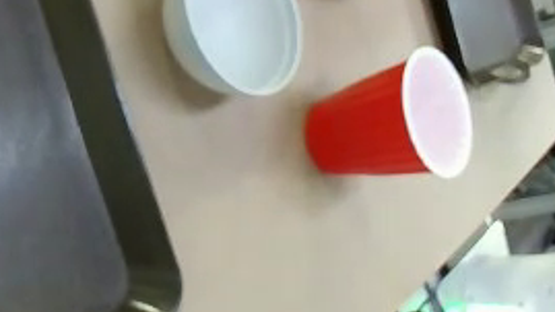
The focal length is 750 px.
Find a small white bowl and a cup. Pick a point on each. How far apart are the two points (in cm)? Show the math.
Small white bowl: pixel (232, 9), depth ≈ 55.7 cm
Cup: pixel (401, 120), depth ≈ 50.7 cm
Offset across the image ≈ 14.1 cm
Depth offset = 55.7 - 50.7 = 5.0 cm
Straight-line distance = √(offset across the image² + depth offset²) = √(14.1² + 5.0²) = 15.0 cm
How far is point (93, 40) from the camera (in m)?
0.444
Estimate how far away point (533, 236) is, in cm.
367.6
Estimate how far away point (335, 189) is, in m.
0.623
